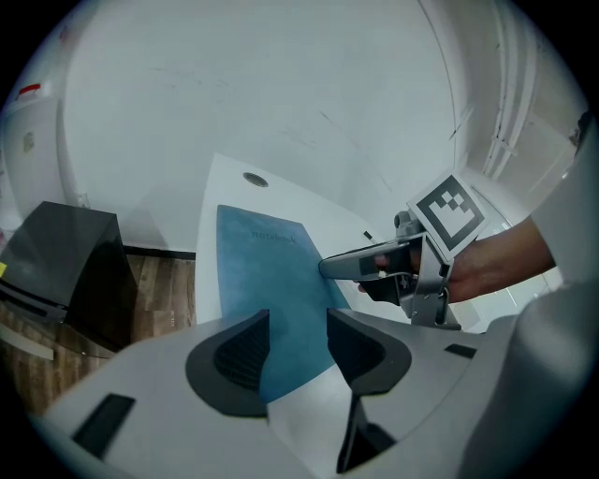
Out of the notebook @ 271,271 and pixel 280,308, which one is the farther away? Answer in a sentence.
Checking the notebook @ 271,271 against pixel 280,308, the farther from the camera turns out to be the notebook @ 271,271.
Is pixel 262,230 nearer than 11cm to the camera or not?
no
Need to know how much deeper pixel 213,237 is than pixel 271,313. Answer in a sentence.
The offset in depth of pixel 213,237 relative to pixel 271,313 is 2.7cm.
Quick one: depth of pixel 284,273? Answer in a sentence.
Pixel 284,273 is at a depth of 15.6cm.
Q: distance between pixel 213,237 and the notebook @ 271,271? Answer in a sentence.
In the real scene, pixel 213,237 and the notebook @ 271,271 are separated by 7.6cm, point to point.
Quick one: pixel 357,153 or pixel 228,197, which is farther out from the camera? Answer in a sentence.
Of pixel 228,197 and pixel 357,153, the more remote from the camera is pixel 357,153.
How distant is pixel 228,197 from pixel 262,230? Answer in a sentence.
Measured in 3D, the distance from pixel 262,230 to pixel 228,197 is 9.5cm.
